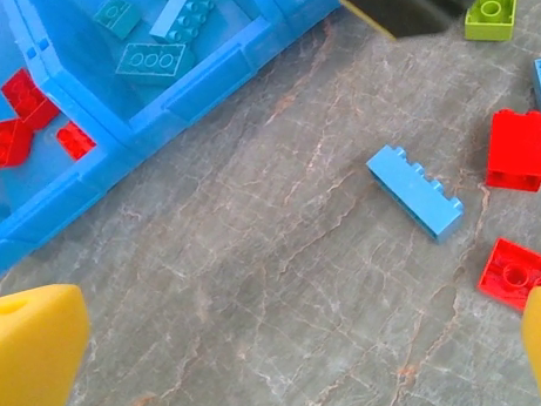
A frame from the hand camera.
1. Does a band rising from the image's bottom edge touch the blue brick seen at (437,214) before it touches the red studded plastic brick seen at (518,153)?
Yes
2. Which way should I slide the crop box to centre the red studded plastic brick seen at (518,153), left or right?
Right
3. If the gripper moved sideways into the red studded plastic brick seen at (518,153), which side of the gripper, right or left, would trail behind the contact, as the camera sees it?
Left
